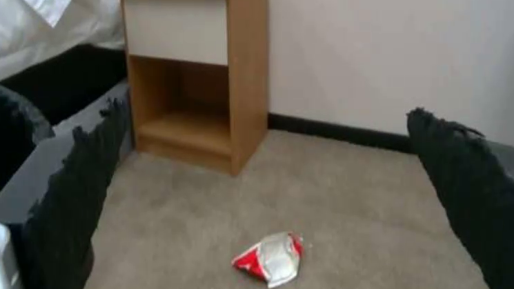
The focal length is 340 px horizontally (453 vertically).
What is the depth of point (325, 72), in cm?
120.2
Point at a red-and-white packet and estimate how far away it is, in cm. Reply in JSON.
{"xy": [270, 258], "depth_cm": 75.3}
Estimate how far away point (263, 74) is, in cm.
122.8
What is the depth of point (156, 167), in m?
1.121
